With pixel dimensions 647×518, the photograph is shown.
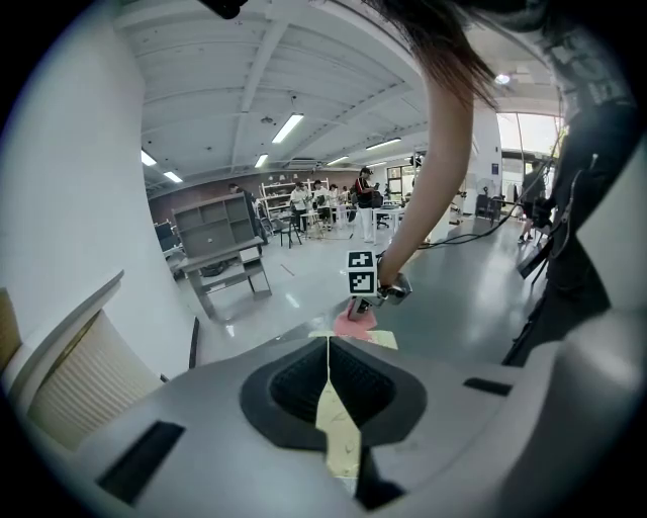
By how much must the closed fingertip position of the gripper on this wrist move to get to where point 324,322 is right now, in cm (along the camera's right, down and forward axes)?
(-0.8, 37.3, 90.2)

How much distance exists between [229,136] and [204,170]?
1.965 metres

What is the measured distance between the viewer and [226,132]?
217.8 cm

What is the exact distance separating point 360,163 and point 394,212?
3.665m

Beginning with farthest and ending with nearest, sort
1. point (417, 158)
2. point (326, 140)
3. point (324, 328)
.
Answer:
point (326, 140) > point (417, 158) > point (324, 328)

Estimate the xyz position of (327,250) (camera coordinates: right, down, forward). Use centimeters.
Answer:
(6.2, -21.9, 319.9)

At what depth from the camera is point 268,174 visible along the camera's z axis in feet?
14.825

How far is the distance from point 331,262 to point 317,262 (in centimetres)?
23.8

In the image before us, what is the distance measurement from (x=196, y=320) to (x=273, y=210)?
13.180 feet

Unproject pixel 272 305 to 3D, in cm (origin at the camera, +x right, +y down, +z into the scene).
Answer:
(-62.4, 53.6, 175.1)

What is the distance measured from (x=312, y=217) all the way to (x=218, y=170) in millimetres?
3431

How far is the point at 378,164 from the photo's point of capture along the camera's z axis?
191.57 inches

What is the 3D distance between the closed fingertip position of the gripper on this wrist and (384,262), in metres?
0.258

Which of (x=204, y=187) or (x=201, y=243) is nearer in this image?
(x=201, y=243)

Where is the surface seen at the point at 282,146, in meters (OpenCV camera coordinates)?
(-1.150, -3.181, 3.565)

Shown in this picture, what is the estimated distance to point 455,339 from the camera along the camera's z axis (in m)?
0.678

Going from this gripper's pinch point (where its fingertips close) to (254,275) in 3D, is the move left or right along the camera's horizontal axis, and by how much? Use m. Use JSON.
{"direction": "left", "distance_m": 0.913}

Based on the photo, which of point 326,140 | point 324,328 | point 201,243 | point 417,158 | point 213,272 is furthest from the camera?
point 326,140

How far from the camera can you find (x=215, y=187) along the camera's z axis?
3931mm

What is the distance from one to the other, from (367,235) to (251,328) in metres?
2.908

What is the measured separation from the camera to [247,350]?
1.164 meters

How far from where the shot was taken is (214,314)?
1.648 metres

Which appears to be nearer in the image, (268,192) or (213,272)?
(213,272)

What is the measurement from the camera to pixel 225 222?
164.8 cm

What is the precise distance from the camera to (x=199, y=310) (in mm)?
1736

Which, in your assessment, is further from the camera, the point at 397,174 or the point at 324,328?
the point at 397,174

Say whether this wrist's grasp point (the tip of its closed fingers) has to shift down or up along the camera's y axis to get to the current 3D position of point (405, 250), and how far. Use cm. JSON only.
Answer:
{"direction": "up", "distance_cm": 7.5}
